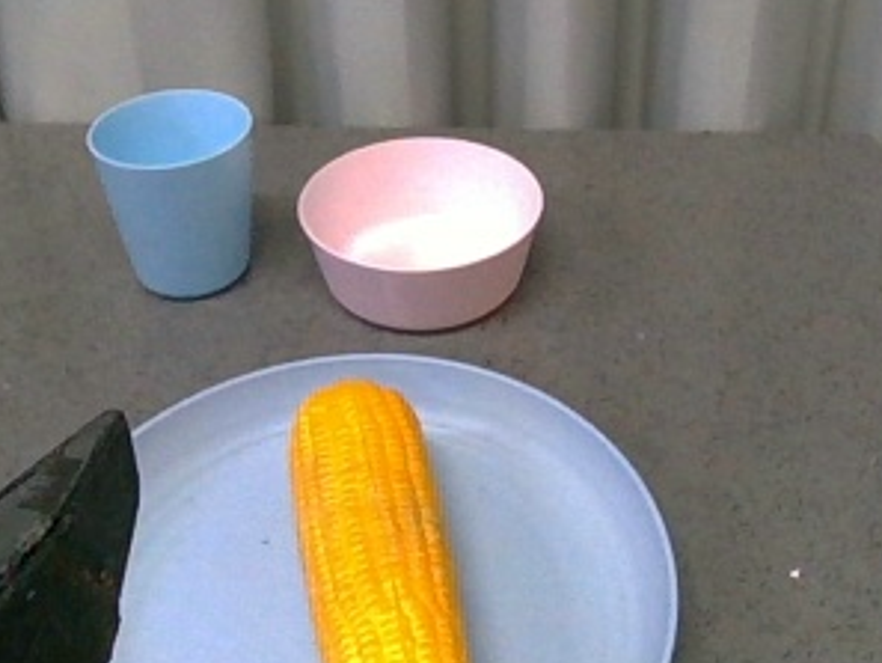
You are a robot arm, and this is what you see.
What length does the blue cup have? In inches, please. 4.1
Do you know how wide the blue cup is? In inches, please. 2.6
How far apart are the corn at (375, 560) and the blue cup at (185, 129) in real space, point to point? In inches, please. 11.4
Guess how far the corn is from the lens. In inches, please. 15.0
